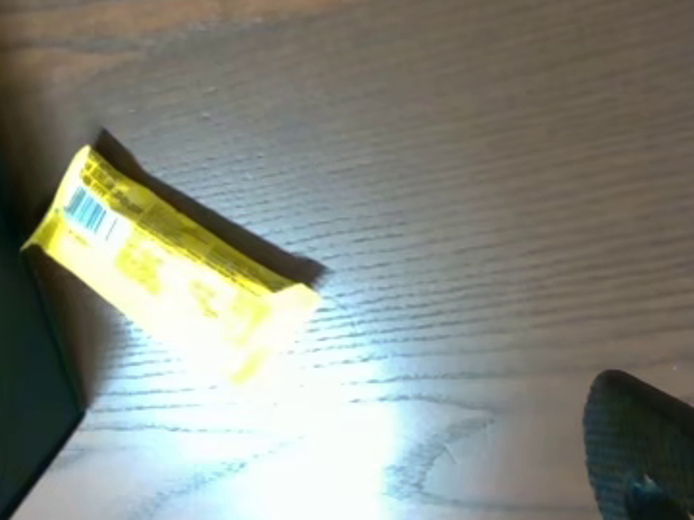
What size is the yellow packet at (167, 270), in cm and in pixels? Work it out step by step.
True size ≈ 11.5 cm
Edges: (54, 198), (285, 346)
Size in the image = sqrt((285 - 54)^2 + (346 - 198)^2) = 274 px
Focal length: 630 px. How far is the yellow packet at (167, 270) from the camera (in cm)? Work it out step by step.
Depth = focal length * true size / size in the image = 630 * 11.5 / 274 = 26.4 cm
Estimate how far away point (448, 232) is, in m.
0.25
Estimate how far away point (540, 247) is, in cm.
24.6
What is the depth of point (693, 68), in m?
0.22
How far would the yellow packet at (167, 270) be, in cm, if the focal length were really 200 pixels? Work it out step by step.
Depth = focal length * true size / size in the image = 200 * 11.5 / 274 = 8.4 cm
